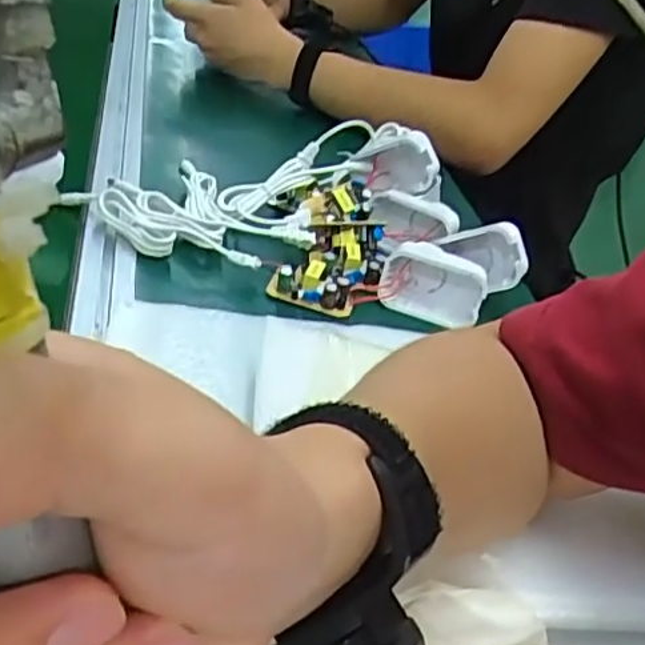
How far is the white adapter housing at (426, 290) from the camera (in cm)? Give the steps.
Edges: (385, 262), (486, 297)
True span ≈ 7.6 cm
Span in the image = sqrt((486 - 385)^2 + (297 - 262)^2) = 107 px
Focal length ≈ 760 px
Distance from the camera = focal length * true span / span in the image = 760 * 7.6 / 107 = 54.0 cm
